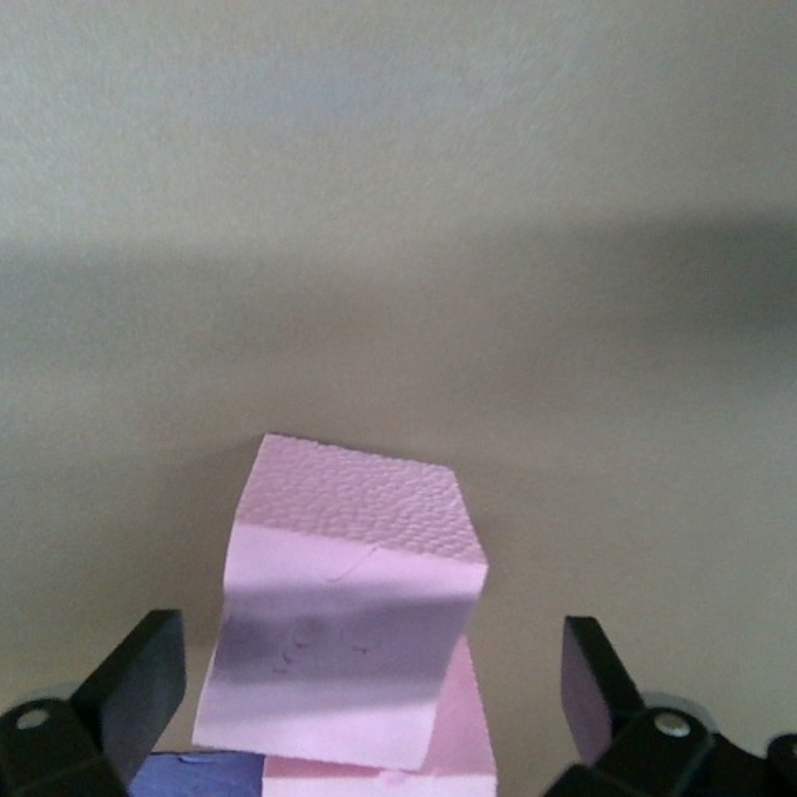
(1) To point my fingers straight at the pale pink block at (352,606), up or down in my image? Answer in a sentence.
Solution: Move the hand up.
